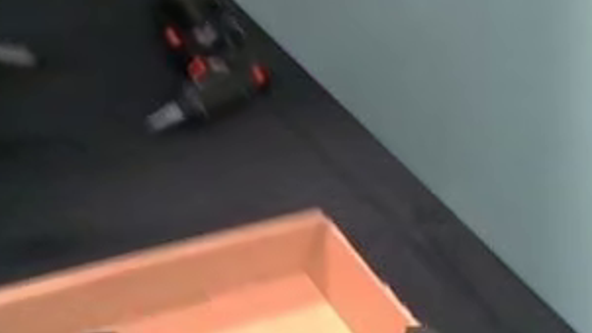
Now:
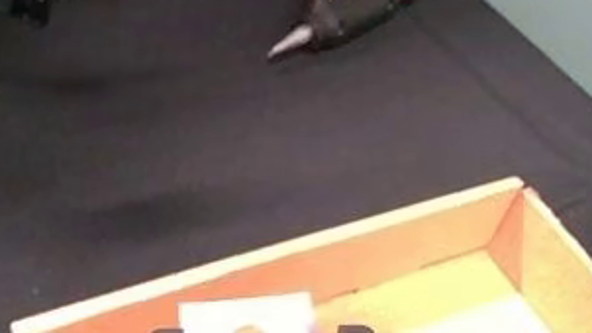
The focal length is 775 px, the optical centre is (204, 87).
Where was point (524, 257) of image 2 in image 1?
[329, 274]
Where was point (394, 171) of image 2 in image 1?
[243, 216]
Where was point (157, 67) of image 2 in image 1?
[59, 138]
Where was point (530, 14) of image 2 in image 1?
[388, 106]
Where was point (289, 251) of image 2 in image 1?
[149, 261]
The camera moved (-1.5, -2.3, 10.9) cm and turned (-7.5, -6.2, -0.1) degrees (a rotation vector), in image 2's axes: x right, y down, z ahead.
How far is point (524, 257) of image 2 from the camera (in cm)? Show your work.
Match in image 1: (329, 274)
Lens distortion: small
Corrected for the turn = (329, 274) rotated by (7.5, 6.2, 0.1) degrees = (413, 173)
Shift in x = 413 - 524 = -111 px
Pixels from centre = 413 - 204 = 209 px
Depth = (focal length · move right - pixels from centre · move ahead) / shift = (775 · (-1.5) - 209 · 10.9) / (-111) = (-1162.5 - 2278.1) / (-111) = -3440.6 / (-111) = 31.0 cm
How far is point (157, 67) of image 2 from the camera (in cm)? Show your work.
Match in image 1: (59, 138)
Lens distortion: small
Corrected for the turn = (59, 138) rotated by (7.5, 6.2, 0.1) degrees = (145, 36)
Shift in y = 36 - 67 = -31 px
Pixels from centre = 36 - 87 = -51 px
Depth = (focal length · move down - pixels from centre · move ahead) / shift = (775 · (-2.3) - (-51) · 10.9) / (-31) = (-1782.5 - (-555.9)) / (-31) = -1226.6 / (-31) = 39.6 cm
